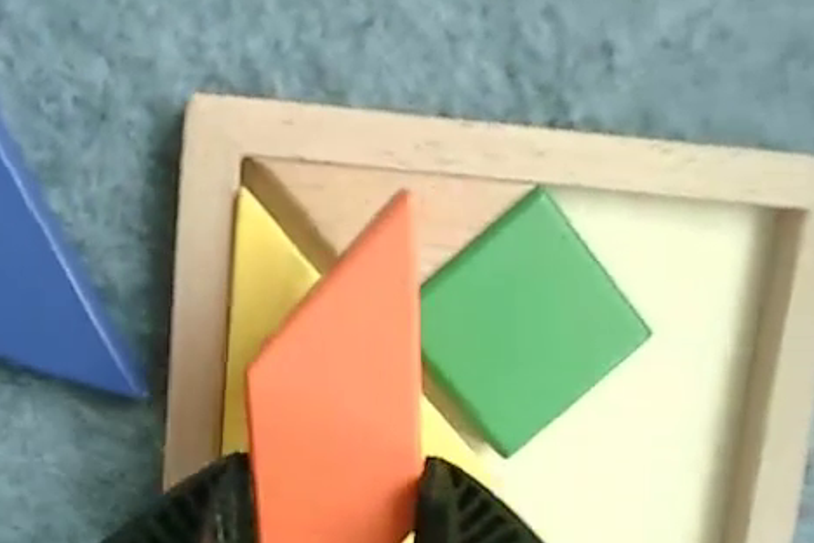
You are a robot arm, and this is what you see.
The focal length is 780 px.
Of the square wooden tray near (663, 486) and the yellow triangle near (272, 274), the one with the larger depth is the square wooden tray.
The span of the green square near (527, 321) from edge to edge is 0.035 m.
